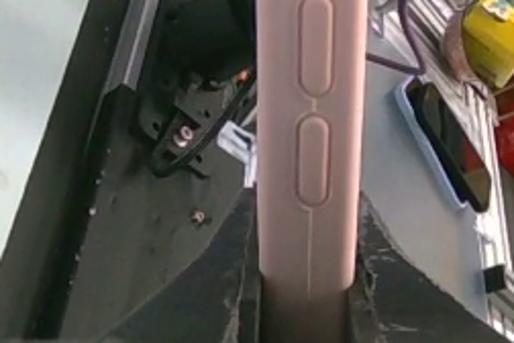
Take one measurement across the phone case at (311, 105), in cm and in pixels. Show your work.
True span ≈ 1.1 cm
Edge pixels: (260, 105), (362, 105)
Span in pixels = 362 - 260 = 102 px
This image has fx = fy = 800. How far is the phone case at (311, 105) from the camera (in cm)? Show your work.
Distance = focal length · true span / span in pixels = 800 · 1.1 / 102 = 8.6 cm
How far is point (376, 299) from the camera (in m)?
0.09
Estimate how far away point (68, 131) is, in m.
0.47
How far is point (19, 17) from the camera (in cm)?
47.3
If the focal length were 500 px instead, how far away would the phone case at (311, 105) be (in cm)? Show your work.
Distance = focal length · true span / span in pixels = 500 · 1.1 / 102 = 5.4 cm
